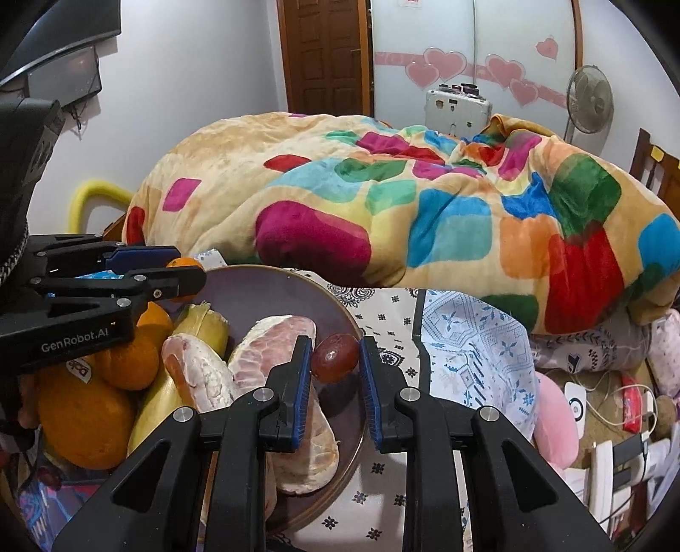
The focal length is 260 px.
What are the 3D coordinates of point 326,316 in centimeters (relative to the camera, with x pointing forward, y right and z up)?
(16.7, -0.4, -2.2)

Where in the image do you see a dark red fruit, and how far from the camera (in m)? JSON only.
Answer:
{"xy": [335, 351], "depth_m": 0.113}

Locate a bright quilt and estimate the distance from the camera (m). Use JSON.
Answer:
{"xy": [425, 204], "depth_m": 0.344}

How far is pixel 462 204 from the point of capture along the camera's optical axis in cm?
35.0

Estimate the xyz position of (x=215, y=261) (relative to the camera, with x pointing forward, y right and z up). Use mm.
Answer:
(281, -134, 23)

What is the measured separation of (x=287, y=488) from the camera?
8.5cm

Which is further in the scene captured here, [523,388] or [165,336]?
[523,388]

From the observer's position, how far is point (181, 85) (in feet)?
3.613

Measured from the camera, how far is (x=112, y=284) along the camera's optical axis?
91 mm

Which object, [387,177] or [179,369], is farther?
[387,177]

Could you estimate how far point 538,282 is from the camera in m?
0.262

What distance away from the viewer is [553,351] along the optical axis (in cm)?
28.8

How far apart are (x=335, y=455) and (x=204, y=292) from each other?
0.520ft

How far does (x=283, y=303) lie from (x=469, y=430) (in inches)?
5.79

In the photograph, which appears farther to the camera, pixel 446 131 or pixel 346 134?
pixel 446 131

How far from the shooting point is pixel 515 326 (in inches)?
7.96

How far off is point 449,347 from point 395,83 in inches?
72.57

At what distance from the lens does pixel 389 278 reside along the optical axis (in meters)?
0.332

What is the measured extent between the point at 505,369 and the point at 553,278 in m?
0.162
